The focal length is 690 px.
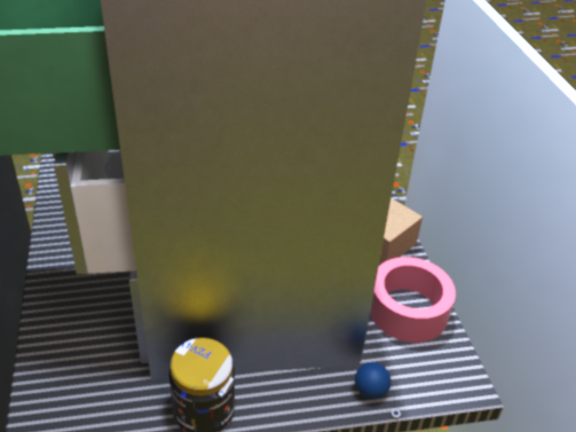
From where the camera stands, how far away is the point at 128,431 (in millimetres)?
795

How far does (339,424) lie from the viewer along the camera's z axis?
2.691ft

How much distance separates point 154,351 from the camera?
0.814m

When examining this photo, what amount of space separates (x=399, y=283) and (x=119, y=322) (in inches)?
15.13

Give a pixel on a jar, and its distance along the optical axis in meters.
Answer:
(202,386), 0.735 meters

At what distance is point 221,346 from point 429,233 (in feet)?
3.693

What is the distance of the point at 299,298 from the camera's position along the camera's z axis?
78.4 cm

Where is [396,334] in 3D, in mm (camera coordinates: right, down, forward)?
(139, 151, 911)

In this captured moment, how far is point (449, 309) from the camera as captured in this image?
0.902 m

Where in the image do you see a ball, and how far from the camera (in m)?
(372, 381), 0.821 m

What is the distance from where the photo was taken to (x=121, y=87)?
573mm

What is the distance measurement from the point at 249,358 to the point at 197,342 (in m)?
0.092

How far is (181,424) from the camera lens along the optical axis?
78.8 centimetres

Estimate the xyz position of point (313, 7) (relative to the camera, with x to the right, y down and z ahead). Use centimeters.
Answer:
(2.0, -16.8, 54.9)

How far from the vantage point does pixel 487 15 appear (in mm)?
1384
